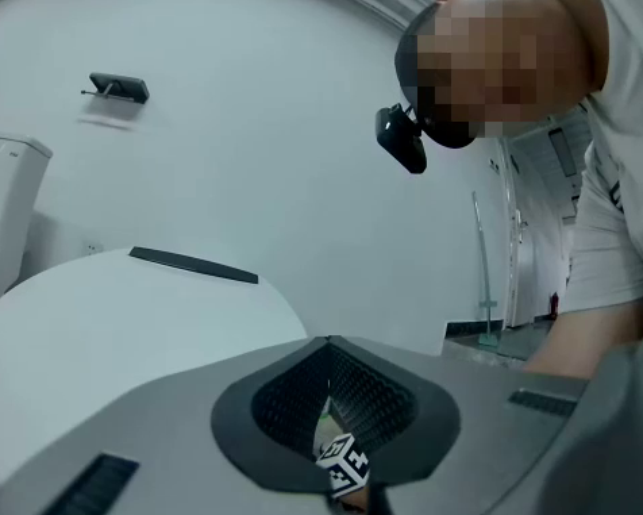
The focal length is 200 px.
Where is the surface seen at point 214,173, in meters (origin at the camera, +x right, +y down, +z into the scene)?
(-0.373, -0.284, 0.624)

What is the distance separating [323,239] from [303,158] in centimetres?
33.0

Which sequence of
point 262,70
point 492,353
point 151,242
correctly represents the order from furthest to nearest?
point 492,353
point 262,70
point 151,242

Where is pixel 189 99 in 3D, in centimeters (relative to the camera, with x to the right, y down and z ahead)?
(-51.5, -59.8, 57.4)

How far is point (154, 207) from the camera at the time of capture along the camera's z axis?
55.1 centimetres

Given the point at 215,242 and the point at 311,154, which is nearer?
the point at 215,242

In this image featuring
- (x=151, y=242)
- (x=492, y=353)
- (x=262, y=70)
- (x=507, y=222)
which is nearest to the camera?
(x=151, y=242)

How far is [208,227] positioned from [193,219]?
5.7cm

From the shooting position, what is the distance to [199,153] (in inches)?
23.69

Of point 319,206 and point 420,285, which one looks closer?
point 319,206

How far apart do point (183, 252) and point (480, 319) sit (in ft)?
5.639

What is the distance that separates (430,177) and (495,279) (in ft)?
3.202

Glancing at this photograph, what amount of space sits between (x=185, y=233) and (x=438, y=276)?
115.9cm

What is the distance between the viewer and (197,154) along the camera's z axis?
60.0cm

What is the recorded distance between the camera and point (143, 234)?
540 millimetres

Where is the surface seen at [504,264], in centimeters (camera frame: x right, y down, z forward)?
(150.3, 8.3, 134.1)

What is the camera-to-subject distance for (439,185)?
1.037 meters

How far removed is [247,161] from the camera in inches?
26.21

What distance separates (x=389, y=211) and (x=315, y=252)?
16.05 inches

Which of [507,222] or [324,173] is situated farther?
[507,222]

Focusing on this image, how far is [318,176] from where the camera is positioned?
2.507 feet

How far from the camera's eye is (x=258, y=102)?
0.675 m

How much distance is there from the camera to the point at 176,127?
0.565 m
